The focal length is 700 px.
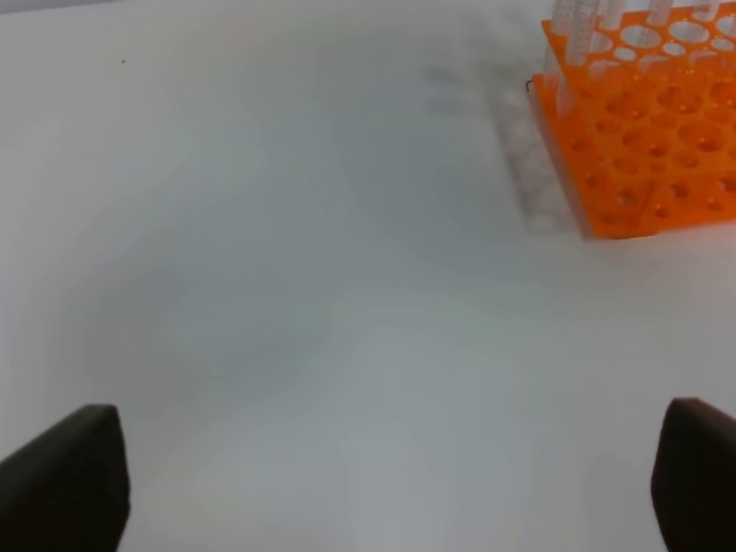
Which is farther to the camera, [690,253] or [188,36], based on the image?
[188,36]

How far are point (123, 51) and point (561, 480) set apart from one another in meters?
0.446

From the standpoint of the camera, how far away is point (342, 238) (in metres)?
0.430

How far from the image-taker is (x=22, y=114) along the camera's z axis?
500 millimetres

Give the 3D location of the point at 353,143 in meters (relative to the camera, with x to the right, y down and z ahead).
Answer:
(-0.010, -0.089, 0.486)

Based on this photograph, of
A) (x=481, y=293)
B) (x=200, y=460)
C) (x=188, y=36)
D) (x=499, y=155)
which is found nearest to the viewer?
(x=200, y=460)

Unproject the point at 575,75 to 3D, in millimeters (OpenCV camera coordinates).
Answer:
(134, -127, 457)

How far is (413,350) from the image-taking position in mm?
380

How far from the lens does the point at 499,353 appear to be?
37.9cm

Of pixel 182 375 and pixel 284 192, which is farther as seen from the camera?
pixel 284 192

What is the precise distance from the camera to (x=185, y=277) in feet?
1.344

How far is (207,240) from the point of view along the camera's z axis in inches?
16.87

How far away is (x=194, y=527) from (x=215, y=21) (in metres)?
0.414

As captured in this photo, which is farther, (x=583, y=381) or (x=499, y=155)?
(x=499, y=155)

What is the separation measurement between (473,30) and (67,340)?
0.392m

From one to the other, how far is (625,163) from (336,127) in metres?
0.196

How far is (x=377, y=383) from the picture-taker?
0.367 metres

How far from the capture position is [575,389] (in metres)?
0.366

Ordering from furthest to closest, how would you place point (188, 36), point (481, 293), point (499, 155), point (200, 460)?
point (188, 36) → point (499, 155) → point (481, 293) → point (200, 460)

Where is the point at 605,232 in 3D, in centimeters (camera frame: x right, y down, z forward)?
(14.5, -2.3, 42.9)

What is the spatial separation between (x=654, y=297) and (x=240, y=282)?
23.9 centimetres

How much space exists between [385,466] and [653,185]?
22.0 centimetres

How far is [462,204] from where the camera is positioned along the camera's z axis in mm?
450
